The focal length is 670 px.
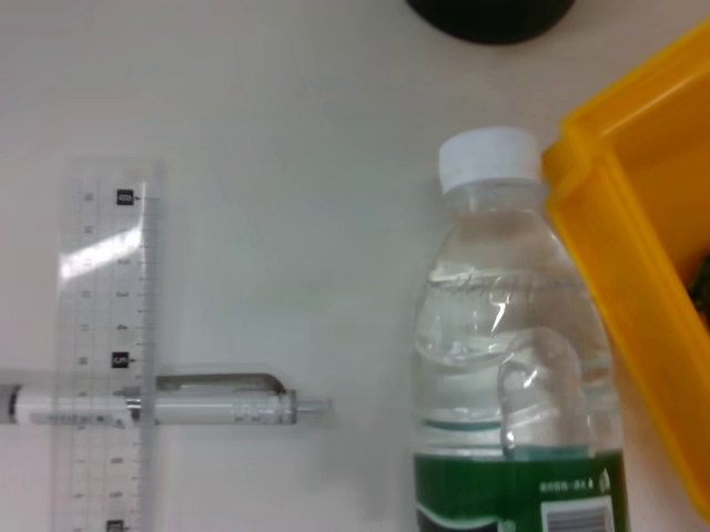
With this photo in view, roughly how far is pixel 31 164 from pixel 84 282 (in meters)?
0.045

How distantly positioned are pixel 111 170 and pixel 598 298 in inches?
6.52

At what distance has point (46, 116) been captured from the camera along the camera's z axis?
23.1cm

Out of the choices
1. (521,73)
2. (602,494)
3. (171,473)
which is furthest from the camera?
(521,73)

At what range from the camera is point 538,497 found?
0.167 meters

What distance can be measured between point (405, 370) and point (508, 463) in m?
0.065

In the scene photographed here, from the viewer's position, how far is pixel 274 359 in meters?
0.224

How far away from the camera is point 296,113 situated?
0.797 feet

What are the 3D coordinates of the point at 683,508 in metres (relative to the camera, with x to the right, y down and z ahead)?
(0.111, 0.083, 0.233)

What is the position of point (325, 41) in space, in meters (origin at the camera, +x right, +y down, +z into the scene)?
(-0.014, -0.084, 0.250)

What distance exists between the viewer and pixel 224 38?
0.804ft

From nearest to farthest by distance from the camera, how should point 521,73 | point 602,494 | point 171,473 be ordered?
point 602,494 → point 171,473 → point 521,73

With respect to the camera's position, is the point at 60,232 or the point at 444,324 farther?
the point at 60,232

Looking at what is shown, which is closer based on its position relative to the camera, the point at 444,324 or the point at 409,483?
the point at 444,324

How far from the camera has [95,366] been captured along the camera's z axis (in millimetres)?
214

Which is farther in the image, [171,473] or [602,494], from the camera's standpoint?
[171,473]

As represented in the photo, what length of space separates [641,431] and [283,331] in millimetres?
129

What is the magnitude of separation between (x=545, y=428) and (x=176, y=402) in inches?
4.46

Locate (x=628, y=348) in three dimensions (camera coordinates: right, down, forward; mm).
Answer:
(81, 25, 205)

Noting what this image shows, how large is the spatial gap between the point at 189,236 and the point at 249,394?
58 mm

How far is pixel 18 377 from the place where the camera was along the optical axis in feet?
0.696

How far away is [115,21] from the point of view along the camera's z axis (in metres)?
0.241

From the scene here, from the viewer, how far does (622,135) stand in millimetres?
189
